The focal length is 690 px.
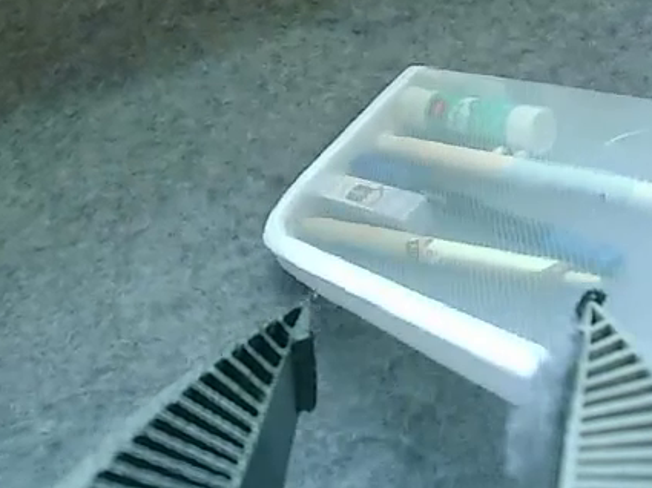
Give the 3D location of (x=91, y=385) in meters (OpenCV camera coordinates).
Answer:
(-0.102, 0.062, 0.310)

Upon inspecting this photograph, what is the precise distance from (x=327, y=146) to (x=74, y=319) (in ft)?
0.479

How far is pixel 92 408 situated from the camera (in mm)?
305

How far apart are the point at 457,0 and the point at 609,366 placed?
322mm

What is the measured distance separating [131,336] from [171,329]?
0.061 feet

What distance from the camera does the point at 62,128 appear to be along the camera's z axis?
38.9 cm

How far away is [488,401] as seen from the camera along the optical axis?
0.277 m

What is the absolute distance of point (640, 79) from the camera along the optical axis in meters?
0.339

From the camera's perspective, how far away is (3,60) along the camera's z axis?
42.4 centimetres

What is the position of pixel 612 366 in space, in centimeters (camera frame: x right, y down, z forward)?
(4.4, 1.9, 10.6)

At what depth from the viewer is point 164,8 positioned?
42.4 centimetres

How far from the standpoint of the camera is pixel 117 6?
17.00 inches

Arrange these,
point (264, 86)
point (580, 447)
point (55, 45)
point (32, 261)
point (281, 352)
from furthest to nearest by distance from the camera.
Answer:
point (55, 45) → point (264, 86) → point (32, 261) → point (281, 352) → point (580, 447)

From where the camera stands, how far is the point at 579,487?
0.277 ft

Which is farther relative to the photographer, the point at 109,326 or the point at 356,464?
the point at 109,326

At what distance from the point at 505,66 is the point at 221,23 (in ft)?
0.554

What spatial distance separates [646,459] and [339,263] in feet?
0.567

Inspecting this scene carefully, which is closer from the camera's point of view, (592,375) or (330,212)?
(592,375)

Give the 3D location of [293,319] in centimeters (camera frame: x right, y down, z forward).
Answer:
(-0.6, 1.5, 13.7)

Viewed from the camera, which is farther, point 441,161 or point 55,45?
point 55,45

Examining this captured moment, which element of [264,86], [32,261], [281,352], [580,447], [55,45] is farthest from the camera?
[55,45]

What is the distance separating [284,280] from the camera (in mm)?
319

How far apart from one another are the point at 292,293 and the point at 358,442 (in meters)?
0.072
